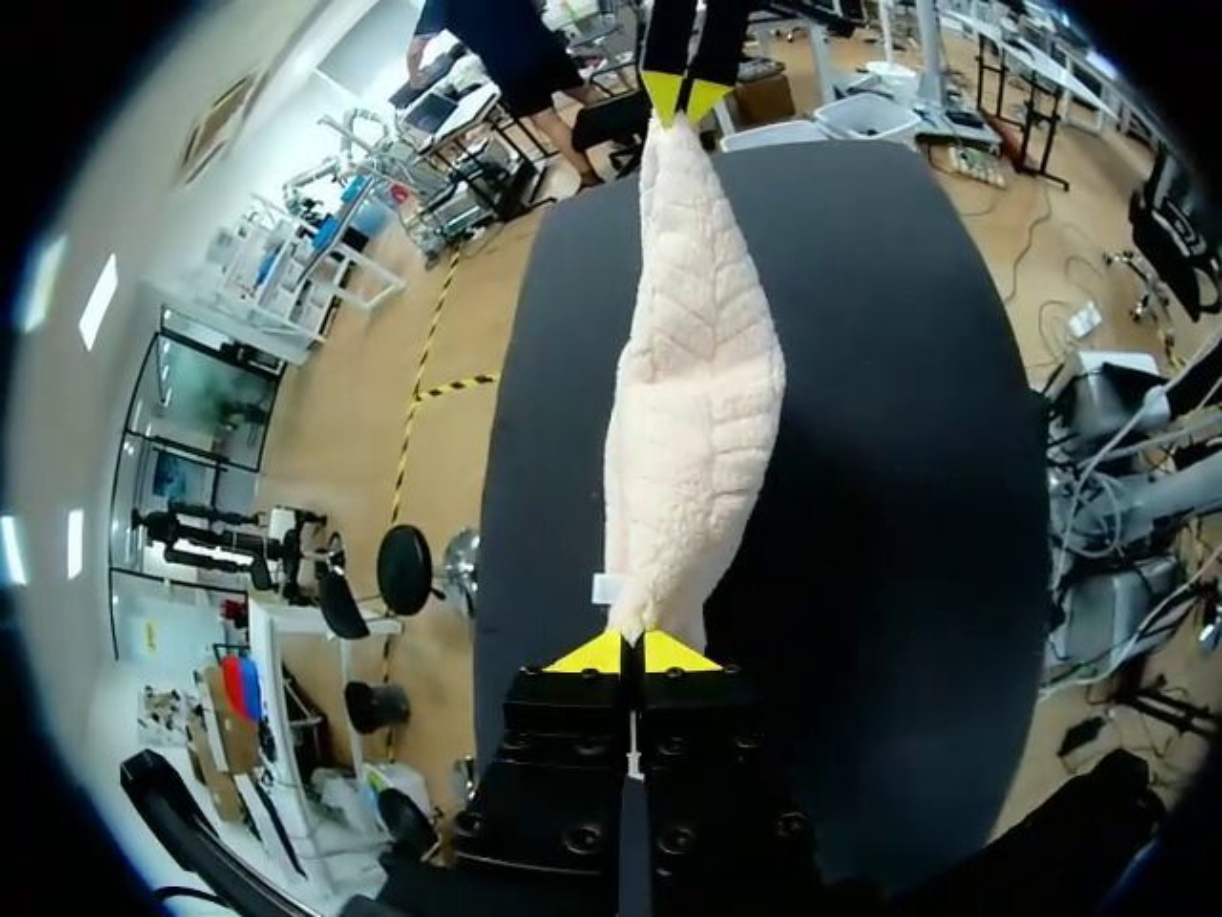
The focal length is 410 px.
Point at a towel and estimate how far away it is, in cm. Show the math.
Location: (692, 383)
Edges: (616, 373), (781, 394)
Apparent span = √((781 − 616)² + (394 − 373)²) = 166 px
Real span ≈ 6.0 cm
Depth = focal length × real span / apparent span = 410 × 6.0 / 166 = 14.8 cm
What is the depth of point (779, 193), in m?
0.433
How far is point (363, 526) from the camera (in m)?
1.820
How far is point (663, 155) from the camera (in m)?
0.150
